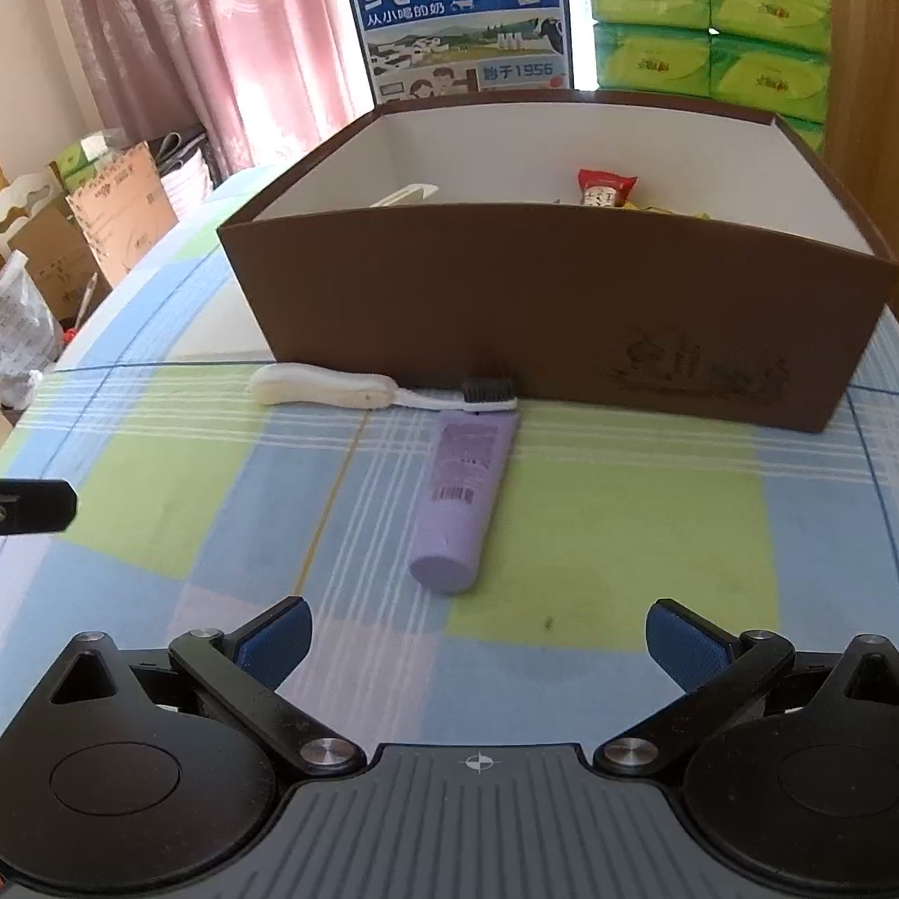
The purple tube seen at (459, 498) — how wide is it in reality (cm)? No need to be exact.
3 cm, roughly.

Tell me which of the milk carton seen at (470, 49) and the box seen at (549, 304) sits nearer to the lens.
Closer: the box

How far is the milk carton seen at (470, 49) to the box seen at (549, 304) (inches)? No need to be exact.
That's roughly 16 in.

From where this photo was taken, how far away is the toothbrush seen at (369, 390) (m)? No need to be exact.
Depth: 0.29 m.

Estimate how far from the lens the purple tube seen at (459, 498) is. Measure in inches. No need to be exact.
The purple tube seen at (459, 498) sits about 9 in away.

